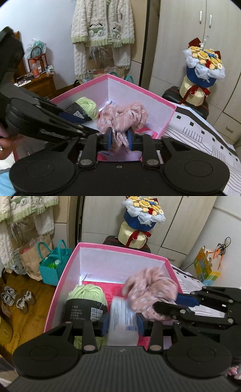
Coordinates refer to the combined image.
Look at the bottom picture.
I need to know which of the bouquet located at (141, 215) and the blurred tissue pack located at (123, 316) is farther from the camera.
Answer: bouquet
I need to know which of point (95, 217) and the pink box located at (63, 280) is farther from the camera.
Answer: point (95, 217)
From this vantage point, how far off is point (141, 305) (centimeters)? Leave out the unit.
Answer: 15.7
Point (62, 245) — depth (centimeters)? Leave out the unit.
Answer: 84.4
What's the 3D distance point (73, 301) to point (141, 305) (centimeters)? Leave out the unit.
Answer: 9.7
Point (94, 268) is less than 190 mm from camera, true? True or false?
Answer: False.
